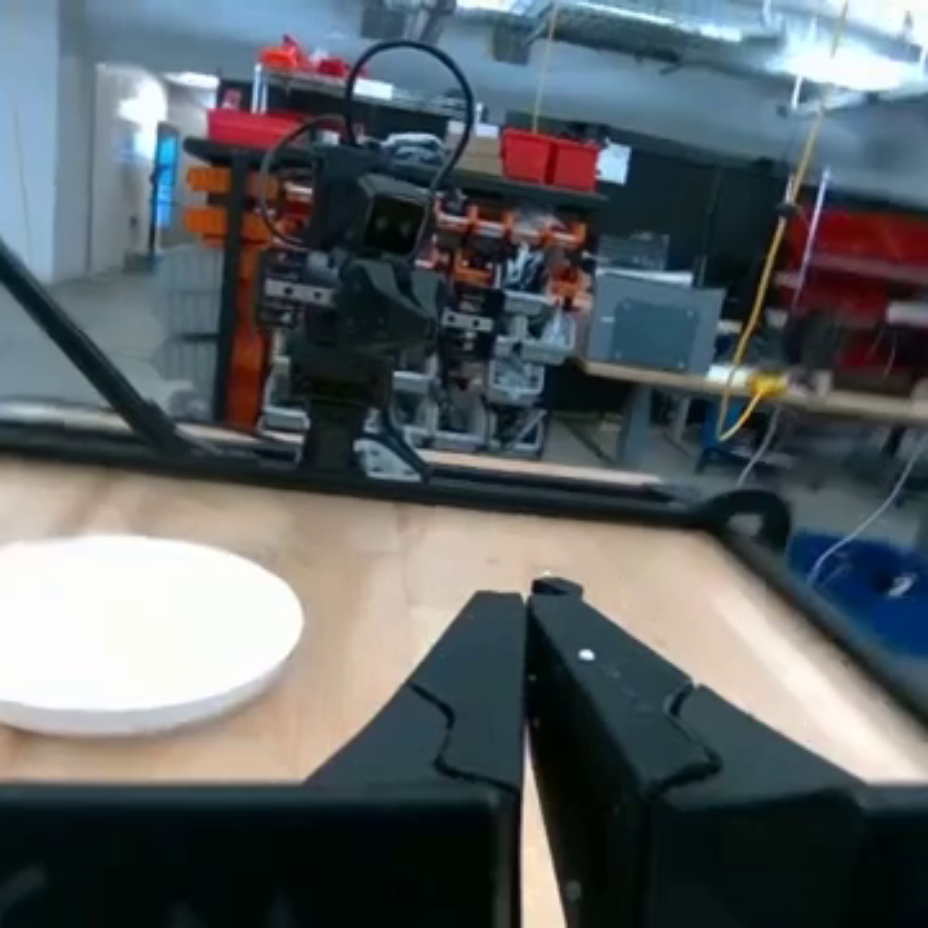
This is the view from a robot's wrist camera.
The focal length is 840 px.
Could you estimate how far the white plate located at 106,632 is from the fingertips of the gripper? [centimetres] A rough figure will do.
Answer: approximately 39 centimetres
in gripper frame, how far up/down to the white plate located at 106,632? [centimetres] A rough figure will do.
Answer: down 18 centimetres
